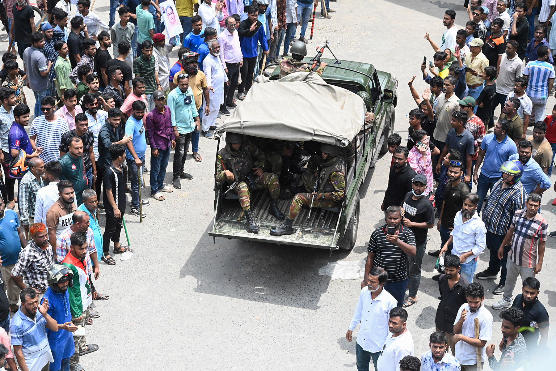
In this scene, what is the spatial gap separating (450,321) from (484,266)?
247 cm

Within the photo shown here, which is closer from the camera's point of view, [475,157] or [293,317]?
[293,317]

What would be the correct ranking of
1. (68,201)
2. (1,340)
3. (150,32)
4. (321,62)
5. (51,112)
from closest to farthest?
1. (1,340)
2. (68,201)
3. (51,112)
4. (321,62)
5. (150,32)

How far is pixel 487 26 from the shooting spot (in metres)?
16.0

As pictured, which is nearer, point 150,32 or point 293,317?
point 293,317

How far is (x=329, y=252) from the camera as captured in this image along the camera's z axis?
31.4ft

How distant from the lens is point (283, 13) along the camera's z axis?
52.7 ft

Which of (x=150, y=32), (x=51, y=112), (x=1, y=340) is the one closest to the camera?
(x=1, y=340)

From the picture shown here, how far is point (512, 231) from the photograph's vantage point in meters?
8.04

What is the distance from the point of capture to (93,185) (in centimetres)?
974

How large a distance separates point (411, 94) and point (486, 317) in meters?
9.50

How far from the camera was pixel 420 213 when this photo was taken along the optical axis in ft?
26.6

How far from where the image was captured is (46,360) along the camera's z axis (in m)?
6.51

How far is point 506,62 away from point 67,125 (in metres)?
8.63

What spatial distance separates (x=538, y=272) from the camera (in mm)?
8250

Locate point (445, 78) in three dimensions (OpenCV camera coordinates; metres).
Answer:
(2.90, -1.84, 10.55)

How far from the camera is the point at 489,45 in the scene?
46.0 feet

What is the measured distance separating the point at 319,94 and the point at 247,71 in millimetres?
5606

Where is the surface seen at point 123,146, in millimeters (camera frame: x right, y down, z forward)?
(-2315, -590, 9164)

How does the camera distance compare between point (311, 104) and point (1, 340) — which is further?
point (311, 104)

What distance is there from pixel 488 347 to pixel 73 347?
14.9 feet

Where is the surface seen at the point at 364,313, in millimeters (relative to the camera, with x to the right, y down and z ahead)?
(933, 1378, 6586)

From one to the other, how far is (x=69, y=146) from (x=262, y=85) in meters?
2.98
